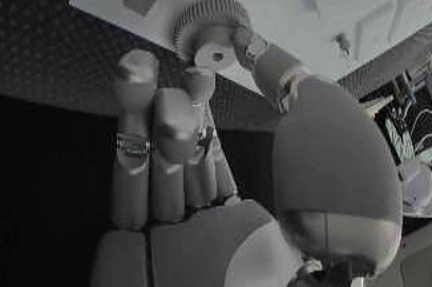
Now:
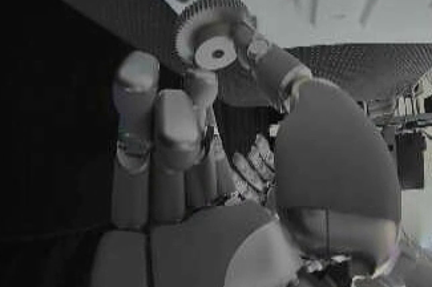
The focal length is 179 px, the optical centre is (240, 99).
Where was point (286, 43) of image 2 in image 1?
[338, 77]
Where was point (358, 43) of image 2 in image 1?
[386, 50]
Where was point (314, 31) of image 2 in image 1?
[357, 62]
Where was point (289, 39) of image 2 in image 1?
[340, 74]
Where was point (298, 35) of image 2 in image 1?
[346, 69]
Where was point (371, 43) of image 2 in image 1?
[395, 44]
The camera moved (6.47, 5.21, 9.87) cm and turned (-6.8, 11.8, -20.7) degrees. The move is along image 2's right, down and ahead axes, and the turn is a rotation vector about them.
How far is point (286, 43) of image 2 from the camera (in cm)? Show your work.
Match in image 1: (338, 77)
Lens distortion: too large to triangulate
Estimated depth: about 26.2 cm
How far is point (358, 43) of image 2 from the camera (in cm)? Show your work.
Match in image 1: (386, 50)
Lens distortion: too large to triangulate
Estimated depth: about 23.8 cm
